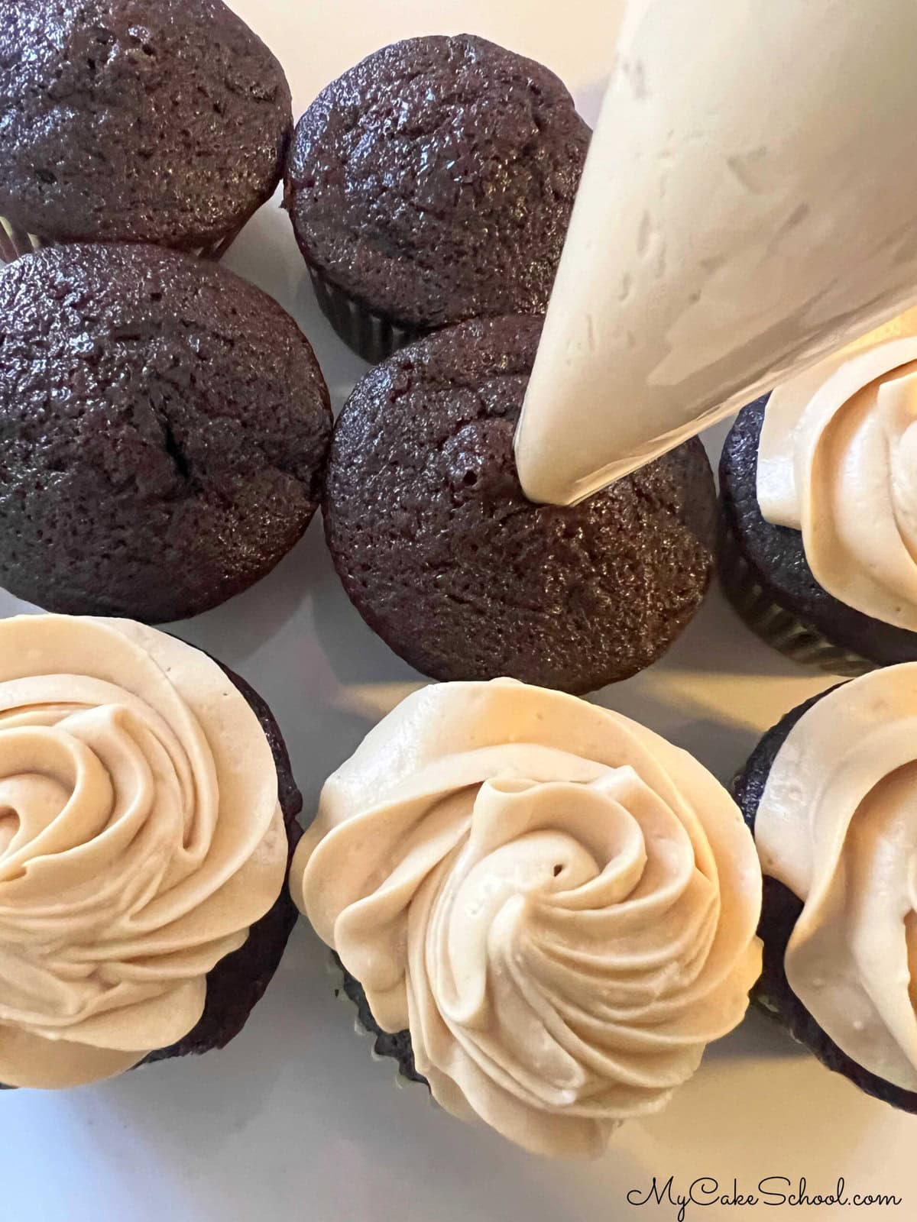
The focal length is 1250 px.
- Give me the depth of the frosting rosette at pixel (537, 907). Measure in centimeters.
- 17.2 centimetres
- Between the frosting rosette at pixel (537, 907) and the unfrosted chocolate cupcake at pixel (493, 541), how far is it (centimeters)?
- 6.2 centimetres
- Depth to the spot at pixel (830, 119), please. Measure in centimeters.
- 11.0 centimetres
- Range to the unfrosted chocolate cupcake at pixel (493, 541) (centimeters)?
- 20.4 centimetres
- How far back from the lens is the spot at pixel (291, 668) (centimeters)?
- 23.1 centimetres
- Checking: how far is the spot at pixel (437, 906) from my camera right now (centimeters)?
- 18.0 centimetres
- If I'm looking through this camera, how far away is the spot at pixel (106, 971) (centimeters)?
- 17.8 centimetres
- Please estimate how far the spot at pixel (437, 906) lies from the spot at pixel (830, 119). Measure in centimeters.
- 11.6 centimetres
